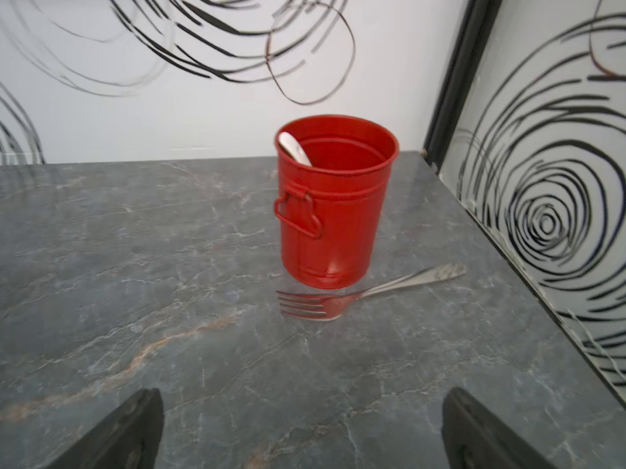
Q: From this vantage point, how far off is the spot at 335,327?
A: 241 mm.
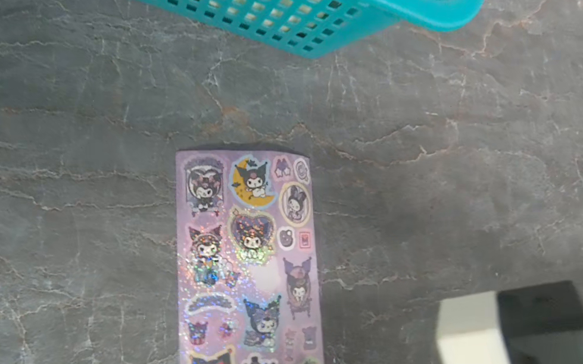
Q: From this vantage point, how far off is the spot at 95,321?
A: 195 mm.
